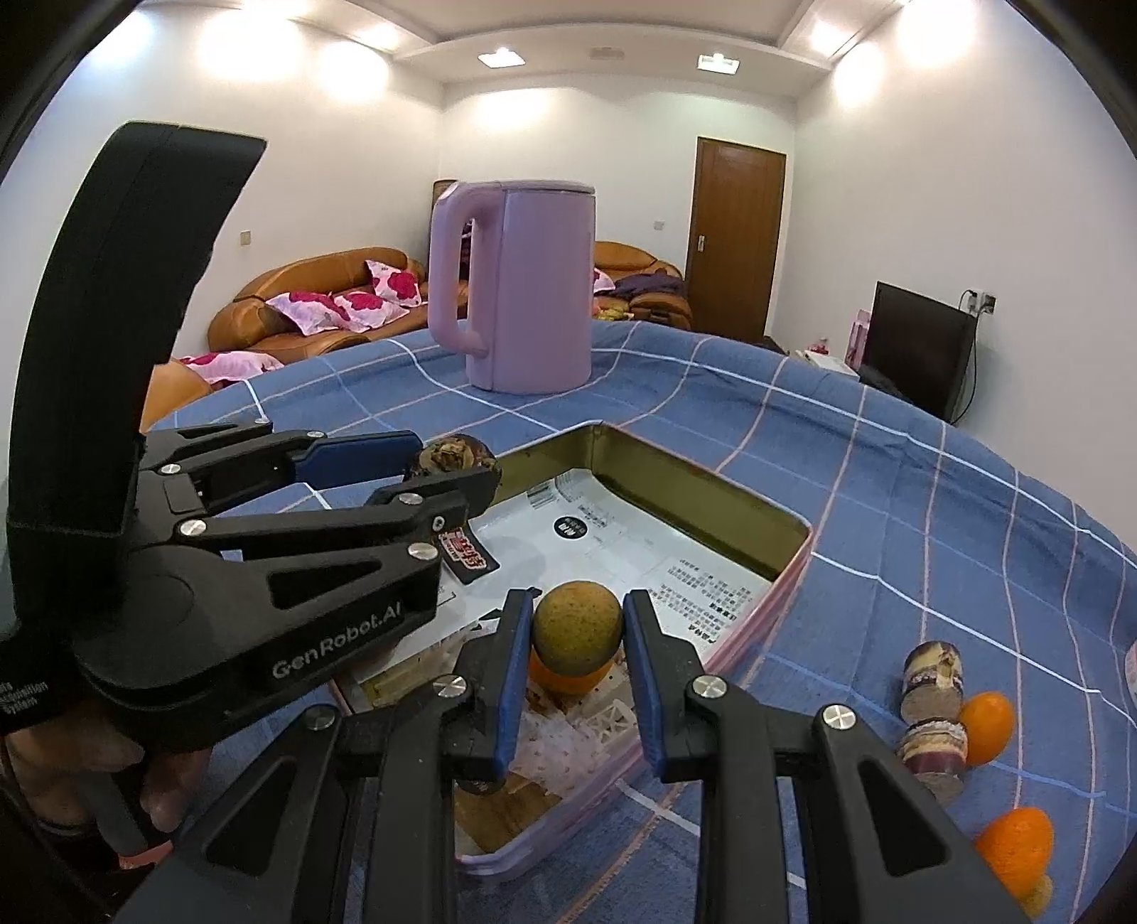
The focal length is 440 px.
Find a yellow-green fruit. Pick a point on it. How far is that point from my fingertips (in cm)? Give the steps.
Where the fingertips would meet: at (577, 609), depth ≈ 12.9 cm
Yellow-green fruit: at (578, 623), depth ≈ 10.9 cm
Ahead = object depth - fingertip depth = 10.9 - 12.9 = -2.0 cm
Right of the fingertips ≈ 0.0 cm
Down from the fingertips ≈ -0.2 cm
Distance = √(ahead² + right² + down²) = √((-2.0)² + 0.0² + (-0.2)²) = 2.0 cm
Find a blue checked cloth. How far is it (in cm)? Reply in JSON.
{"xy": [937, 540], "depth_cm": 25.0}
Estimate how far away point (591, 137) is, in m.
3.165
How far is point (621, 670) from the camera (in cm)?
17.0
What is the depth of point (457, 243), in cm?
31.9
